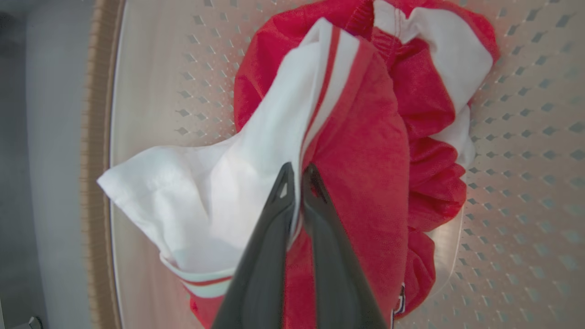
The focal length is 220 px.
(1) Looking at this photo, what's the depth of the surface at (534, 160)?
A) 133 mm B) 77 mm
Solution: A
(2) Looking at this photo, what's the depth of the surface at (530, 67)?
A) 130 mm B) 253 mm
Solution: A
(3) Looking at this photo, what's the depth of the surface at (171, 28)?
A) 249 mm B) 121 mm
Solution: B
